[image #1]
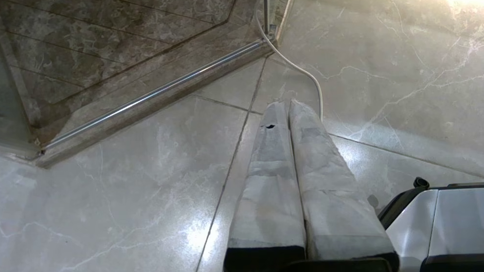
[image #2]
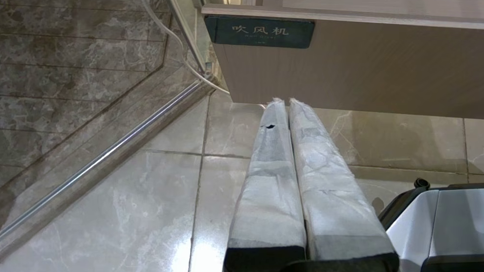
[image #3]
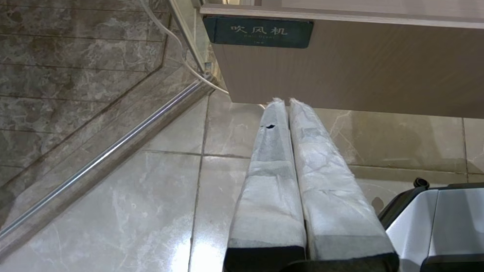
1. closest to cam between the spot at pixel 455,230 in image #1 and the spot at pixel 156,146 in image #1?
The spot at pixel 455,230 in image #1.
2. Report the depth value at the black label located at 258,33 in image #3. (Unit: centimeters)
28.5 cm.
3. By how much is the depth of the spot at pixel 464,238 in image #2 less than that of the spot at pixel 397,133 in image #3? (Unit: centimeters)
27.1 cm.
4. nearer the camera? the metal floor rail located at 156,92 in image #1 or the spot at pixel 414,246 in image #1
The spot at pixel 414,246 in image #1.
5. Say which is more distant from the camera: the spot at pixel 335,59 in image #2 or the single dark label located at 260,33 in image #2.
The spot at pixel 335,59 in image #2.
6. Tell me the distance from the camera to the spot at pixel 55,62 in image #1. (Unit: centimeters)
75.3 cm.
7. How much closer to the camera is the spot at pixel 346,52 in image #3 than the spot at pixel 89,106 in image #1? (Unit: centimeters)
40.6 cm.
